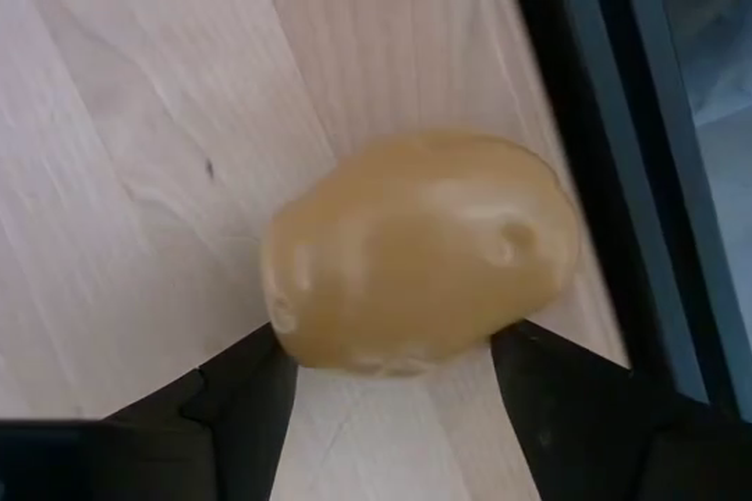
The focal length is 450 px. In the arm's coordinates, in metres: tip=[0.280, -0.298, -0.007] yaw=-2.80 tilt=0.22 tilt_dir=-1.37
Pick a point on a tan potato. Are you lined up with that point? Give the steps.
Tan potato: pixel (424, 251)
Spot straight below the gripper: (384, 334)
Gap right in the picture ≈ 0.005 m
Gap up in the picture ≈ 0.024 m
Picture right, in the arm's axes = (cos(yaw), sin(yaw)) = (cos(-2.80), sin(-2.80)) = (-0.942, -0.335)
Picture up, in the arm's axes = (-sin(yaw), cos(yaw)) = (0.335, -0.942)
Move = gap right * picture right + gap up * picture up = 0.005 * (-0.942, -0.335) + 0.024 * (0.335, -0.942) = (0.003, -0.024) m
New position = tip + move = (0.280, -0.298) + (0.003, -0.024) = (0.283, -0.322) m
Distance to move = sqrt(0.003^2 + (-0.024)^2) = 0.024 m
Lined up (within 0.02 m)? 0.024 >= 0.02, so no
